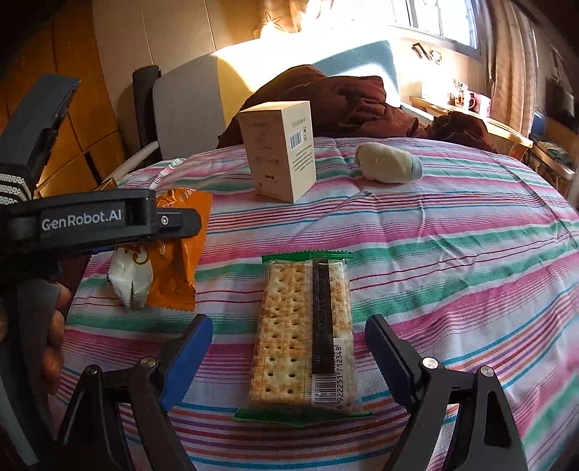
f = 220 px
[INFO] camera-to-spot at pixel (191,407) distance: 8.9 cm
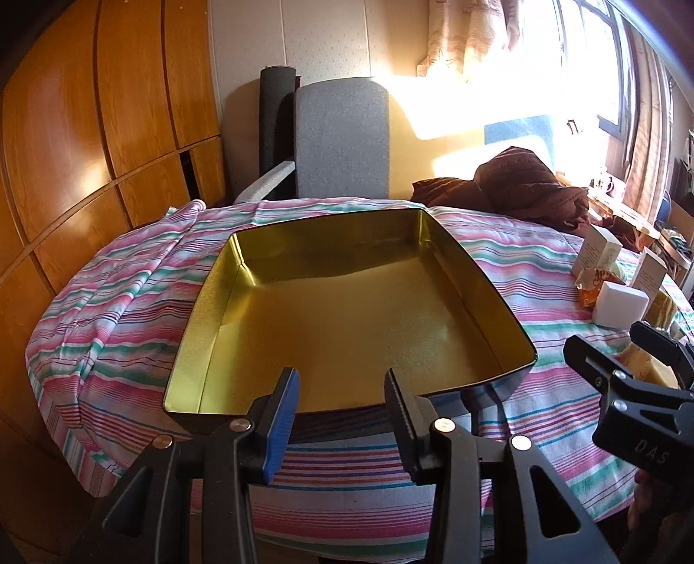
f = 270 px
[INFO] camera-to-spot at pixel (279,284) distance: 32.0 cm
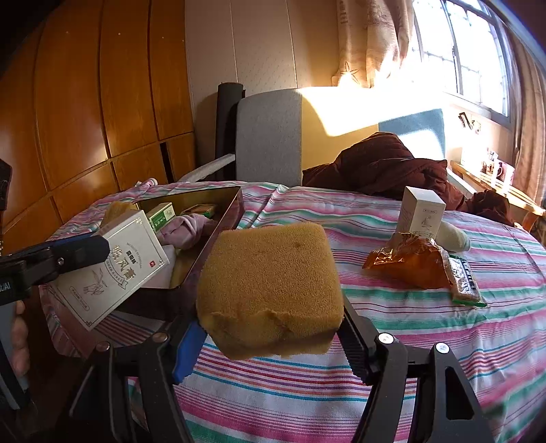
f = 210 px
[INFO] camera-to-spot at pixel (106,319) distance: 19.6 cm
